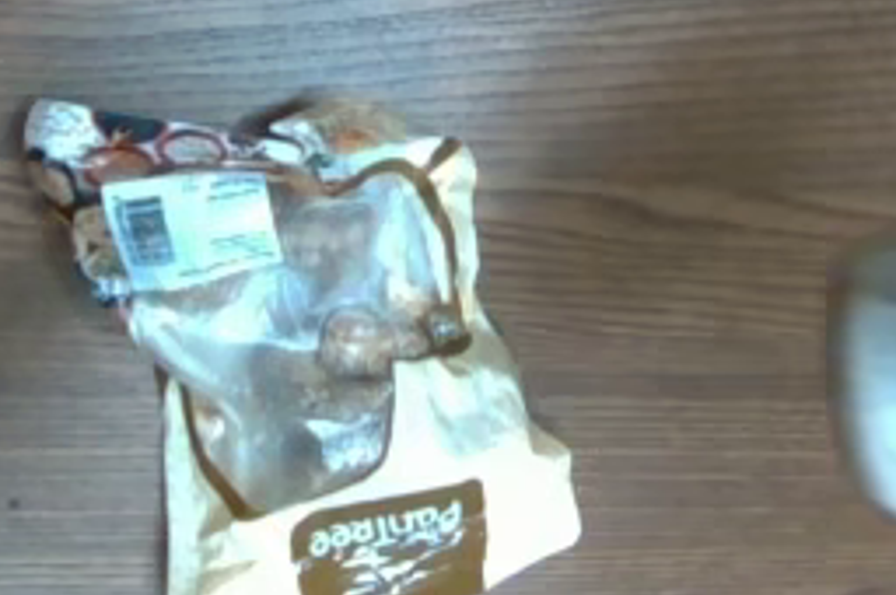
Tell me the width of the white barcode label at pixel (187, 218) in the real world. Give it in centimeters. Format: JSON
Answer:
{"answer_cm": 4.8}
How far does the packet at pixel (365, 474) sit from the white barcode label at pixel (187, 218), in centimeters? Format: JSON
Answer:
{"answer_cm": 10.2}
